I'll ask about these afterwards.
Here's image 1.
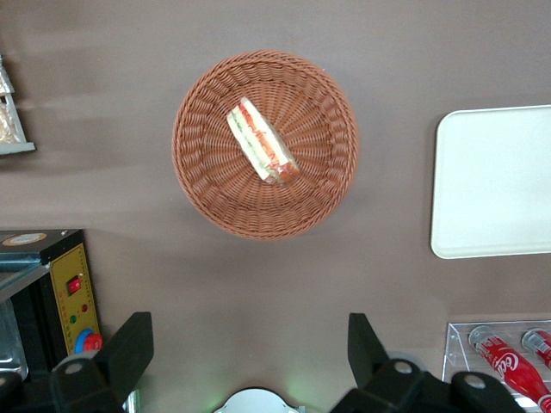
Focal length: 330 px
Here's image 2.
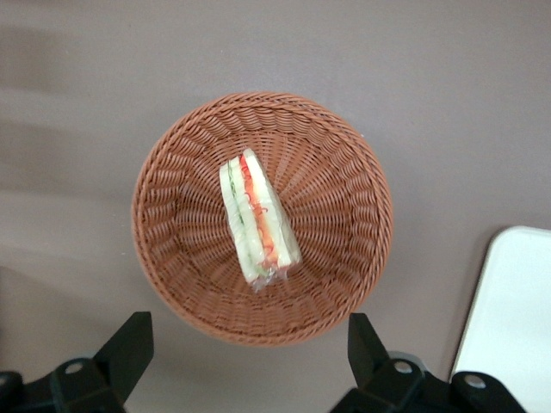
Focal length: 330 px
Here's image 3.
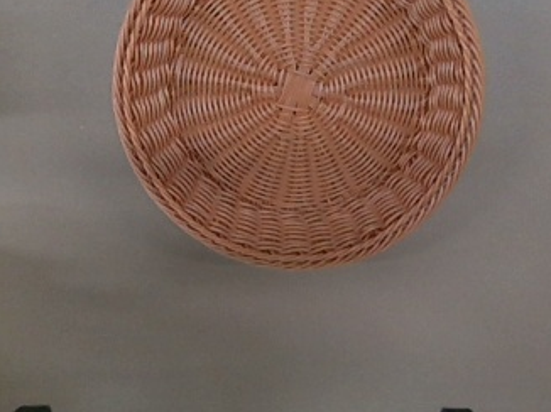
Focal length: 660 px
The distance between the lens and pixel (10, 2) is 55.9 cm.
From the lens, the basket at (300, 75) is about 55.3 cm away.
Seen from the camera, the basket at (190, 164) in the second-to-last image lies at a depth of 40.2 cm.
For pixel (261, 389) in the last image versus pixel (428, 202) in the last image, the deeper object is pixel (261, 389) in the last image.
